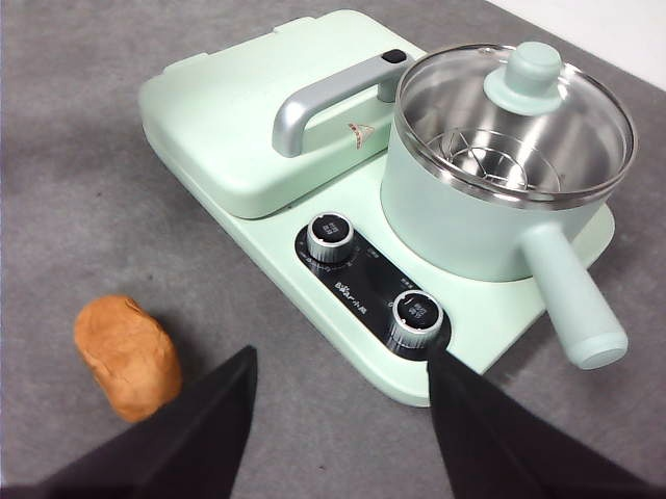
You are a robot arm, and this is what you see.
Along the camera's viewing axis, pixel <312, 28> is 47.6 centimeters out.
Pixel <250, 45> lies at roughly 44.7 centimeters from the camera.
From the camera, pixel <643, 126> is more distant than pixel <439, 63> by 21.2 centimeters.
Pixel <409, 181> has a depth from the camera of 31.3 centimeters.
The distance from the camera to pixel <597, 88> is 32.9 centimeters.
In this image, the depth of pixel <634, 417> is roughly 34.3 centimeters.
